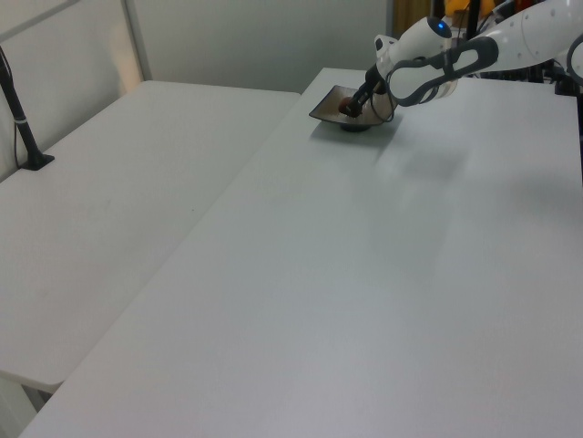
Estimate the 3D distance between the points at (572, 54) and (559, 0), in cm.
12.9
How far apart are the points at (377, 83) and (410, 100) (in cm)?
18.4
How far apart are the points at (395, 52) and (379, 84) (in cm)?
9.9
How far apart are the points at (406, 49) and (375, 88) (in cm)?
14.4
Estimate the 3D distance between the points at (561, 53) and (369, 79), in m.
0.475
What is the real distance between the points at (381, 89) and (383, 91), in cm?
1.4
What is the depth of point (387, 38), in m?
1.403
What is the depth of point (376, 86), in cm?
141.6
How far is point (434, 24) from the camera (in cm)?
126.2
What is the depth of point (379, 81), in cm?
140.4
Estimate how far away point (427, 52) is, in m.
1.285
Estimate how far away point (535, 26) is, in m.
1.059
